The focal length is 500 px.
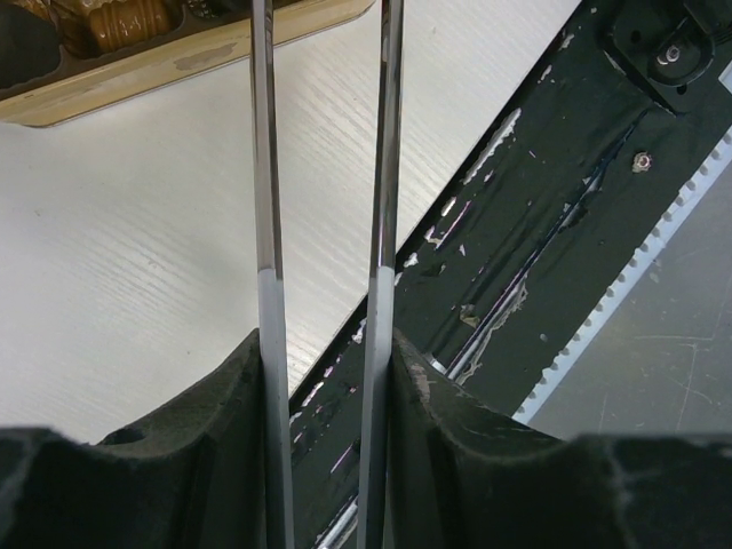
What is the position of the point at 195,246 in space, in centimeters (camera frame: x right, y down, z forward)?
(-8.3, -1.3, 23.3)

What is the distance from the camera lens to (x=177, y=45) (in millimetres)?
164

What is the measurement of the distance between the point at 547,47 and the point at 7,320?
0.974ft

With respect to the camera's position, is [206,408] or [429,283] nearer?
[206,408]

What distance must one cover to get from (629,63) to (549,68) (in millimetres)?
42

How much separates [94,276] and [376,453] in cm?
17.1

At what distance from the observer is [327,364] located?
0.27 meters

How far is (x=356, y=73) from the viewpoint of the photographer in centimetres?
23.6

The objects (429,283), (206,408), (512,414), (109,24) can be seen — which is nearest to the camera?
(206,408)

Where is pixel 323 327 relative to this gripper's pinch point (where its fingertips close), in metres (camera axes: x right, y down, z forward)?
(-0.011, 0.009, 0.112)

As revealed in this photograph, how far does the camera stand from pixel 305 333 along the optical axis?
0.26 metres

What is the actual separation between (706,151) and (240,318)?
0.28 m

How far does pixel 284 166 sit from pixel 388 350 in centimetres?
14.0

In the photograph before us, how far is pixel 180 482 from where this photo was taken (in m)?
0.05

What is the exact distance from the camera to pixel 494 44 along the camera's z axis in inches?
9.88

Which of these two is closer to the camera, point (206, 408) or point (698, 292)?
point (206, 408)

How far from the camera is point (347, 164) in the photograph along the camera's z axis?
9.62 inches

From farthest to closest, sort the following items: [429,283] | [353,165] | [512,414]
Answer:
[512,414] > [429,283] > [353,165]

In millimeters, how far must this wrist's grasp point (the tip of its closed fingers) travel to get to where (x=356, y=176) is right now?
120

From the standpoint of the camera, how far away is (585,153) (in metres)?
0.28

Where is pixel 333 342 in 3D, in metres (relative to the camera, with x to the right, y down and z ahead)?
(-0.018, 0.036, 0.264)

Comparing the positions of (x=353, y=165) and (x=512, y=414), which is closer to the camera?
(x=353, y=165)

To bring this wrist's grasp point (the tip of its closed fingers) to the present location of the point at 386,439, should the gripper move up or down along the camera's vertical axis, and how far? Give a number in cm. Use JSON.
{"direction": "down", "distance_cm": 2.2}

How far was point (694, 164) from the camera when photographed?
295 millimetres

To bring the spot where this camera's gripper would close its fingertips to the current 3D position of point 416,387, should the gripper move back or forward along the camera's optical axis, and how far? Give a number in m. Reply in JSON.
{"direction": "back", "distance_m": 0.050}

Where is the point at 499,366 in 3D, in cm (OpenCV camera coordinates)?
(7.7, 5.4, 29.2)

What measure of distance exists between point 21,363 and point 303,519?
173 mm
